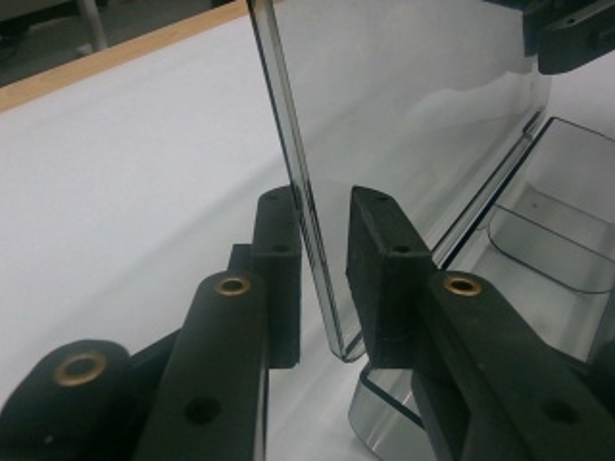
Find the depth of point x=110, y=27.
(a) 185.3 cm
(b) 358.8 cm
a
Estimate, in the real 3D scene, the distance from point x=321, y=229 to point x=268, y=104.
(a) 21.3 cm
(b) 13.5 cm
a
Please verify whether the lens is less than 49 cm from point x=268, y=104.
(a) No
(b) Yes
b
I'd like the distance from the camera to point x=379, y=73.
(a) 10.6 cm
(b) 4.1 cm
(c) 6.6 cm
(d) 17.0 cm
a
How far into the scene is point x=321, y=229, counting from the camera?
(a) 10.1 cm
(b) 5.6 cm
a
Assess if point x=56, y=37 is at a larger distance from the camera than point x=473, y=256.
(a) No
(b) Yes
b
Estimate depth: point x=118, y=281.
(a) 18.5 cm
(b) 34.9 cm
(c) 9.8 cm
a
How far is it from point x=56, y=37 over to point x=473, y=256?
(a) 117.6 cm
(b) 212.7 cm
b
